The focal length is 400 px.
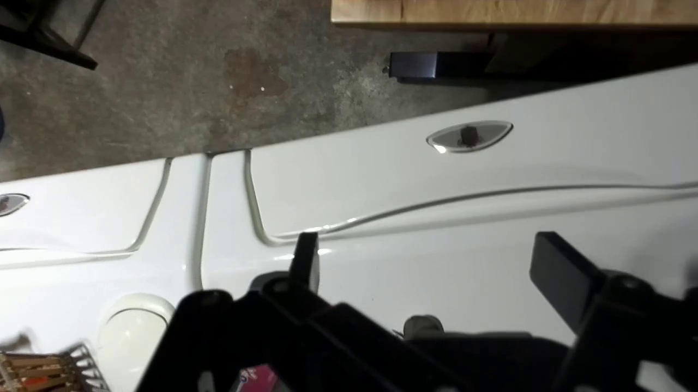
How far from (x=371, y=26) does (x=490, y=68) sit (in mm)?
625

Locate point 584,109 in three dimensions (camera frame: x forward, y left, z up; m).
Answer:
(0.434, -0.253, 0.096)

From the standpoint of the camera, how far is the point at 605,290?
11.3cm

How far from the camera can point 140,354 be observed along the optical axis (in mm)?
525

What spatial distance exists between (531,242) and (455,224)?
77 millimetres

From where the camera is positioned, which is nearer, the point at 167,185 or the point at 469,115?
the point at 469,115

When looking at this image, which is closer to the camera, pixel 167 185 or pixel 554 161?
pixel 554 161

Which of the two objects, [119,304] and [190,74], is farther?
[190,74]

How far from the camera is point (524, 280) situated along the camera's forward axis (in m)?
0.41

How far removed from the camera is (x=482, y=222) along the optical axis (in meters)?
0.43

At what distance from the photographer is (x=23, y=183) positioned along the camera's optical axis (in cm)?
64.1

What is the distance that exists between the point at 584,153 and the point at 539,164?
0.150 ft

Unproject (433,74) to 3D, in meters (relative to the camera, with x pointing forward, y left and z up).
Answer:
(1.197, -0.248, 0.370)

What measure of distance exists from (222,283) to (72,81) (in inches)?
64.50

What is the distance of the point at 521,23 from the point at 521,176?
0.21m

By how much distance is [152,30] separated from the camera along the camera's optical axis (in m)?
1.53

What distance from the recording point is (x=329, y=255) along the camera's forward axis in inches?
18.08

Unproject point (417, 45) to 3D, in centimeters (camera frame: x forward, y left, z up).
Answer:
(131.5, -22.0, 50.2)

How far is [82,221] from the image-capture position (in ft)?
1.89

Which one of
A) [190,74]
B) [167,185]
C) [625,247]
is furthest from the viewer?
[190,74]

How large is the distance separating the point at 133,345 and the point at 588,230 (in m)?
0.56

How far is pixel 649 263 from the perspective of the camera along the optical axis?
0.38 meters

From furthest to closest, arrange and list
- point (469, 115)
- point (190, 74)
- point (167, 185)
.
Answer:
point (190, 74) > point (167, 185) > point (469, 115)
